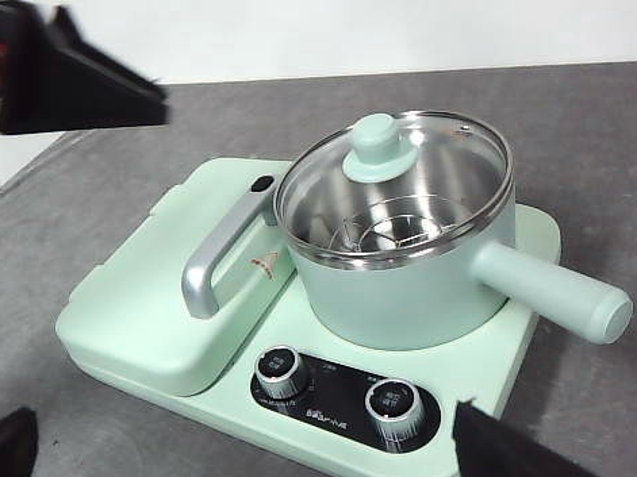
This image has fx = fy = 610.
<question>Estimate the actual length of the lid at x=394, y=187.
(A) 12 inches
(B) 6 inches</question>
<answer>(B)</answer>
